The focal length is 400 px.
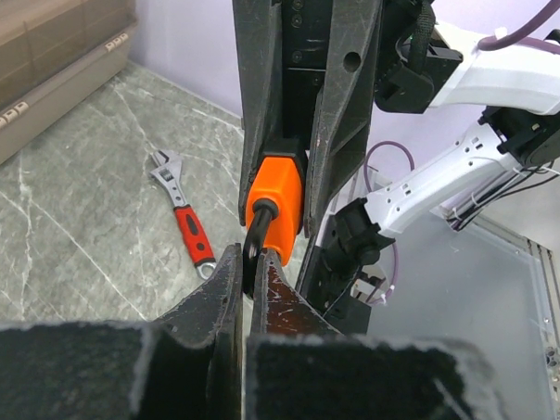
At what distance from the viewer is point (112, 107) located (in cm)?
72.8

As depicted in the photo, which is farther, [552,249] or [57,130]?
[552,249]

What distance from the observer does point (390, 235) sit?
586mm

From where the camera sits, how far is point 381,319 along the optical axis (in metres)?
0.677

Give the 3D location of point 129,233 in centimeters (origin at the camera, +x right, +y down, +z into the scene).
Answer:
(-22.7, 3.5, 59.7)

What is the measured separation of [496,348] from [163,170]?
682mm

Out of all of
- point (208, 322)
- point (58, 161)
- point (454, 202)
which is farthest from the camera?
point (454, 202)

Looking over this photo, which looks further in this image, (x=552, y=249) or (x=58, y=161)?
(x=552, y=249)

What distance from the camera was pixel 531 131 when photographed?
1.469ft

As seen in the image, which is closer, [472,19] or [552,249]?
[472,19]

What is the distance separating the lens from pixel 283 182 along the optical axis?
16.4 centimetres

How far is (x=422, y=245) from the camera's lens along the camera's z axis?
82.5 cm

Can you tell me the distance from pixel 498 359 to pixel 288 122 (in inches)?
27.83

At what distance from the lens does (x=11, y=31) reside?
472mm

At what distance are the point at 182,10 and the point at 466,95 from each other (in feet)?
1.941

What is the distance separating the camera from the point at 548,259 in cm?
97.1

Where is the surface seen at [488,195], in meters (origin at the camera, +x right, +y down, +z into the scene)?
(0.425, -0.031, 0.822)

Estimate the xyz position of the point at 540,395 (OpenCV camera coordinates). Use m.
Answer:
(0.464, 0.331, 0.715)

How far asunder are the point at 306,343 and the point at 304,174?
0.495 ft

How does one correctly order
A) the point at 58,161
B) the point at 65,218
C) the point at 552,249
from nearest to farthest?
the point at 65,218 → the point at 58,161 → the point at 552,249

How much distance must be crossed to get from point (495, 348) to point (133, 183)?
2.332ft

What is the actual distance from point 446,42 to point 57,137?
0.594m

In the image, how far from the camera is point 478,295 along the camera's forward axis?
80.4 cm
